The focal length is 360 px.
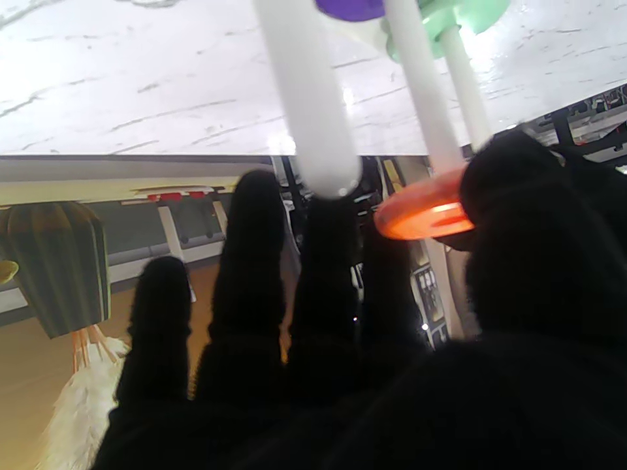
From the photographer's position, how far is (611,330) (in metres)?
0.053

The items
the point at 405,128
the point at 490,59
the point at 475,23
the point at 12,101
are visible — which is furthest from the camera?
the point at 405,128

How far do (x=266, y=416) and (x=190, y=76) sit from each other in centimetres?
22.0

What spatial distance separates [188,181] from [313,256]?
64.0 cm

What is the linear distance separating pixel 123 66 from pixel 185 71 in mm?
36

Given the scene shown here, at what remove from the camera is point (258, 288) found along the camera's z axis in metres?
0.115

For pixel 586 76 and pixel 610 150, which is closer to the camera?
pixel 586 76

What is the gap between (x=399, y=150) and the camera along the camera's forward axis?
59.7 cm

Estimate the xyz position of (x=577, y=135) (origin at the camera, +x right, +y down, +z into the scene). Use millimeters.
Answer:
(932, -352, 1232)

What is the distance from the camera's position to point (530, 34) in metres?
0.317

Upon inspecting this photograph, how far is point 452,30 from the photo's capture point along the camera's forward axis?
169 millimetres

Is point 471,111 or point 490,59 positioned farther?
point 490,59

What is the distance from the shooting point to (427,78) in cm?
11.7

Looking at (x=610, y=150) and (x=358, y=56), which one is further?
(x=610, y=150)

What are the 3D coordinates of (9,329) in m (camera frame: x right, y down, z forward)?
(-0.390, 0.122, 0.458)

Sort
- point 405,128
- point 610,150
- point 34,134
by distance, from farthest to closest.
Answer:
1. point 610,150
2. point 405,128
3. point 34,134

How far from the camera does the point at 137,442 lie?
3.13 inches

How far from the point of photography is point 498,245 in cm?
6.3

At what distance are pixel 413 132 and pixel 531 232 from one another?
0.495 meters

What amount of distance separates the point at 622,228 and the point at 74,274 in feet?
2.039

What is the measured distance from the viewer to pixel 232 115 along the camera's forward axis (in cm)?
30.7

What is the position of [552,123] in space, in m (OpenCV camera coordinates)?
(0.833, -0.390, 1.218)

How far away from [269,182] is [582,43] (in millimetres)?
438
